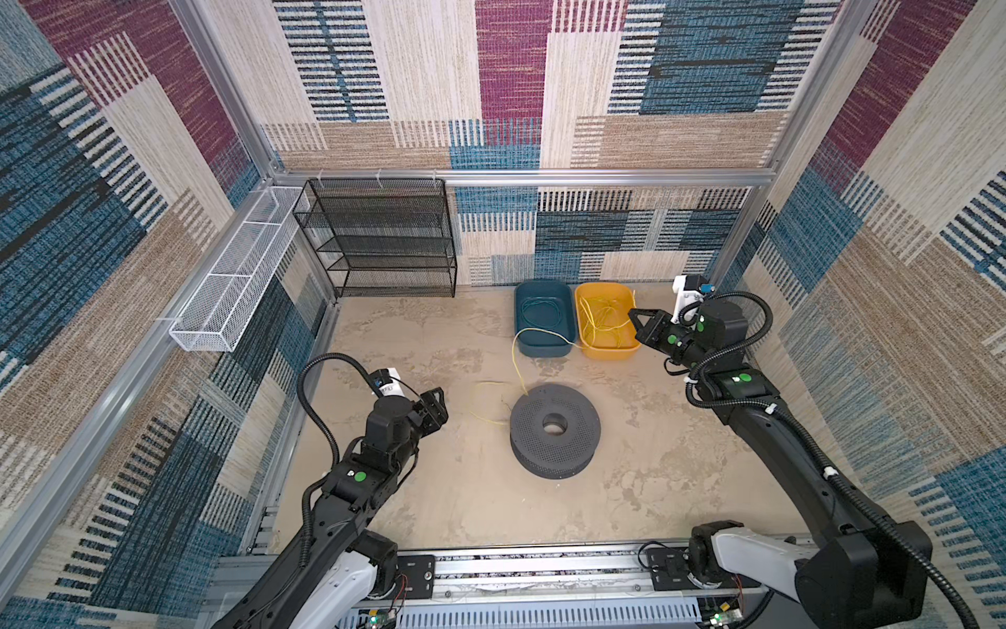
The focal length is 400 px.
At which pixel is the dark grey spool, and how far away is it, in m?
(555, 429), 0.926 m
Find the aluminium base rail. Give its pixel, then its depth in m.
(573, 586), 0.733 m
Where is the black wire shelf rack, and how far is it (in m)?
(370, 237), 1.122 m
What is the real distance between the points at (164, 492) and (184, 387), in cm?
17.1
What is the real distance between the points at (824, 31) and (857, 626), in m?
0.998
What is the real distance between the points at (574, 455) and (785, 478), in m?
0.405
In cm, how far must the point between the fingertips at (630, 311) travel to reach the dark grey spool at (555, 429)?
33.1
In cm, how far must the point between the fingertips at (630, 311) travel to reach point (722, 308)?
20.7
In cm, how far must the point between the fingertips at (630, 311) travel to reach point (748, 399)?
29.2
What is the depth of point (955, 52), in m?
0.590
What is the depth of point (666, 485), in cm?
85.4
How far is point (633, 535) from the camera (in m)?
0.792
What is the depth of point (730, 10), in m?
0.742
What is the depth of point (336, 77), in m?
0.805
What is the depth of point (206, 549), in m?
0.732
